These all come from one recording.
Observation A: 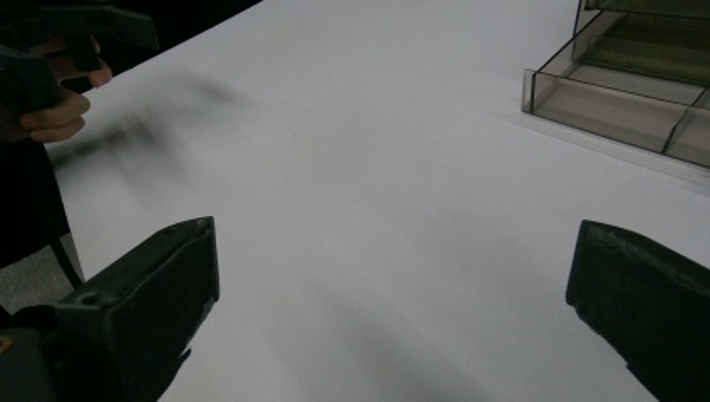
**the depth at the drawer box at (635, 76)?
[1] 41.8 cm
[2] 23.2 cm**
[2] 23.2 cm

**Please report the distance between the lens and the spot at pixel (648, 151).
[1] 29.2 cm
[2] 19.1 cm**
[2] 19.1 cm

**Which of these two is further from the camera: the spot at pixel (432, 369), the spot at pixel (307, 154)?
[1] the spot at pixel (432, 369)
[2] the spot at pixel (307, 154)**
[2] the spot at pixel (307, 154)

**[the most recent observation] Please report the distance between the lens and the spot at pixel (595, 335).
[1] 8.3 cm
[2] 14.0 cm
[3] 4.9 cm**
[2] 14.0 cm

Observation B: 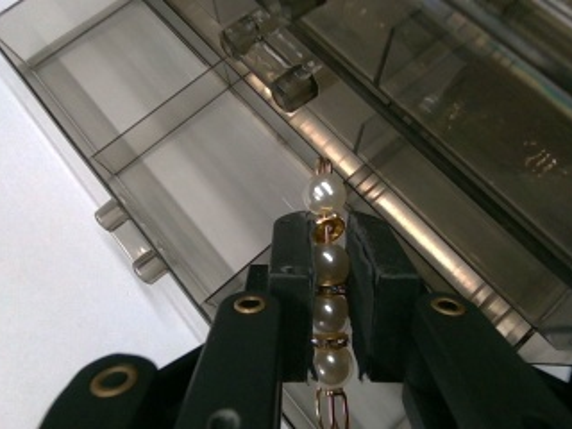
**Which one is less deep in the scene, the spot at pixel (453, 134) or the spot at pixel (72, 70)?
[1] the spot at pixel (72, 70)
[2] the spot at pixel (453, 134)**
[2] the spot at pixel (453, 134)

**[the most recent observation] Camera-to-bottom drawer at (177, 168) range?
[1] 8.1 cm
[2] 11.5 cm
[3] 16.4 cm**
[3] 16.4 cm

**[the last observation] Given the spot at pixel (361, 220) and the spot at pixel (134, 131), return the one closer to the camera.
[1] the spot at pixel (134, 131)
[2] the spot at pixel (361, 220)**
[2] the spot at pixel (361, 220)

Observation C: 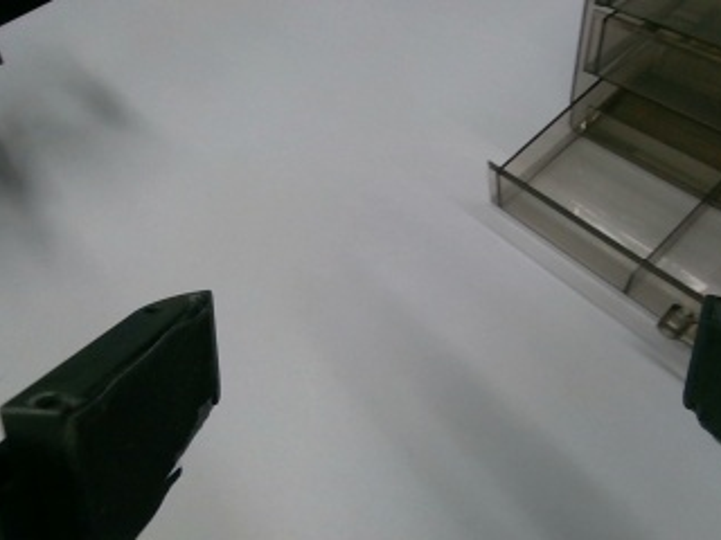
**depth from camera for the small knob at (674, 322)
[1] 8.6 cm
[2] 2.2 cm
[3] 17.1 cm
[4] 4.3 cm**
[3] 17.1 cm

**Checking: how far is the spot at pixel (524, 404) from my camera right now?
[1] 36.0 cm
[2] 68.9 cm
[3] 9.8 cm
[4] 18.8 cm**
[4] 18.8 cm

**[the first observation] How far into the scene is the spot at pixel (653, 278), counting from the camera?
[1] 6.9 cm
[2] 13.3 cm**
[1] 6.9 cm

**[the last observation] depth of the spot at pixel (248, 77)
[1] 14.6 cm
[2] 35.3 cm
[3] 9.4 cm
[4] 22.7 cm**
[2] 35.3 cm

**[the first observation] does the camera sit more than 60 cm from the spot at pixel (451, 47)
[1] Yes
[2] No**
[2] No

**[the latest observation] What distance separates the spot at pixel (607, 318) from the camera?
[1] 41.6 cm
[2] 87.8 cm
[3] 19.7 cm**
[3] 19.7 cm

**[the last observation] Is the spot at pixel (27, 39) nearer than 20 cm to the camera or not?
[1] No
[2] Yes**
[1] No

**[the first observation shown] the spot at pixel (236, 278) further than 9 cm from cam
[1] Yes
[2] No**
[1] Yes

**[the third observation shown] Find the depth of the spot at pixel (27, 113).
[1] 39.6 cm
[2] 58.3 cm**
[1] 39.6 cm

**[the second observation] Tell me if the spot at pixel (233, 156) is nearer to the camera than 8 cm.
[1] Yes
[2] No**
[2] No

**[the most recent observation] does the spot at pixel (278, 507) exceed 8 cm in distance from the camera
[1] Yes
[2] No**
[1] Yes

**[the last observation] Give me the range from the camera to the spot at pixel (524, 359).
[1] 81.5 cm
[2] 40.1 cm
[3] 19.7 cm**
[3] 19.7 cm

